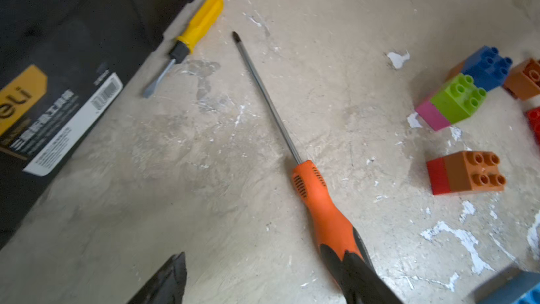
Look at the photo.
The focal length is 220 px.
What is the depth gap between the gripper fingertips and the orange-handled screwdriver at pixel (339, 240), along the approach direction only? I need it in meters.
Still 0.052 m.

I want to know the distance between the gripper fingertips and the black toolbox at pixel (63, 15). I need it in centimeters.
It measures 15.9 cm.

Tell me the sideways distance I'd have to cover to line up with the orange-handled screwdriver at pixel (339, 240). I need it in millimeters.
It comes to 52 mm right.

